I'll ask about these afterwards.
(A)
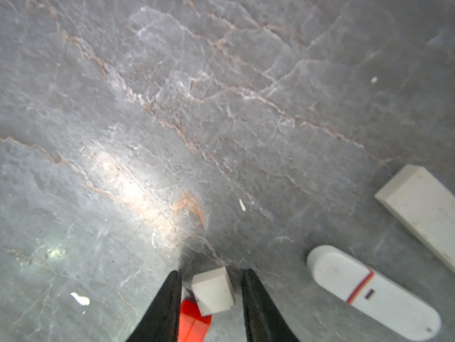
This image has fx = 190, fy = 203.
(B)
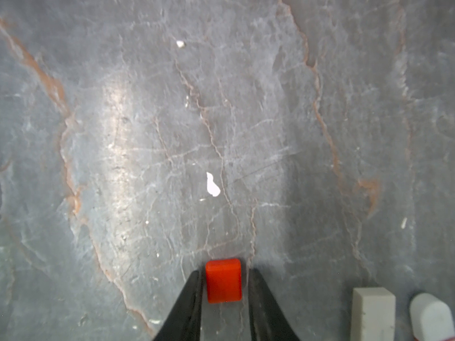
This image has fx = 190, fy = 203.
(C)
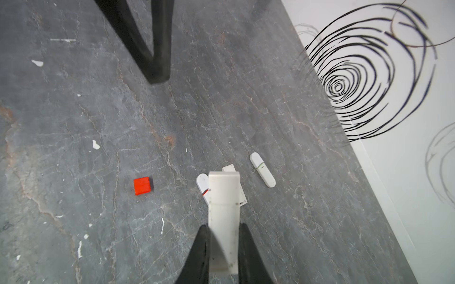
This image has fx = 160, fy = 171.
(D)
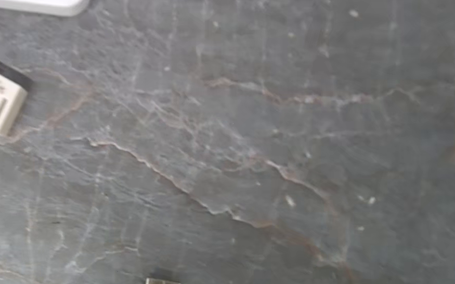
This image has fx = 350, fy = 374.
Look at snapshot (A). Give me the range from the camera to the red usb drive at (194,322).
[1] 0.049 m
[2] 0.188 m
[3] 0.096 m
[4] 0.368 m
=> [3] 0.096 m
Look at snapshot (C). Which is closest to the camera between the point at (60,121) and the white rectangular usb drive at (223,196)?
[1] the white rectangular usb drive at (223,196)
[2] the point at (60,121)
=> [1] the white rectangular usb drive at (223,196)
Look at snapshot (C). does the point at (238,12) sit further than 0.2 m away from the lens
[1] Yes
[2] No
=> [1] Yes
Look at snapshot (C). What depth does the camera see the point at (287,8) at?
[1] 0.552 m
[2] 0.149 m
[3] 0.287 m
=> [1] 0.552 m
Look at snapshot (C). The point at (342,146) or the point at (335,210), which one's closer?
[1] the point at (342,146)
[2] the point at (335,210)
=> [2] the point at (335,210)
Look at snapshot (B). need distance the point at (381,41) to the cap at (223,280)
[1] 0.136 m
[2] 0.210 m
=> [1] 0.136 m
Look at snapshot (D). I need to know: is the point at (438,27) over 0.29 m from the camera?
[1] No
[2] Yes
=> [1] No
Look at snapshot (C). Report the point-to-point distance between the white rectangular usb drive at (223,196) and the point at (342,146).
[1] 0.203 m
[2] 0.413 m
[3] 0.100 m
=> [2] 0.413 m
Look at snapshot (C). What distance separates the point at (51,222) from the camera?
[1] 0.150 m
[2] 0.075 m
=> [1] 0.150 m
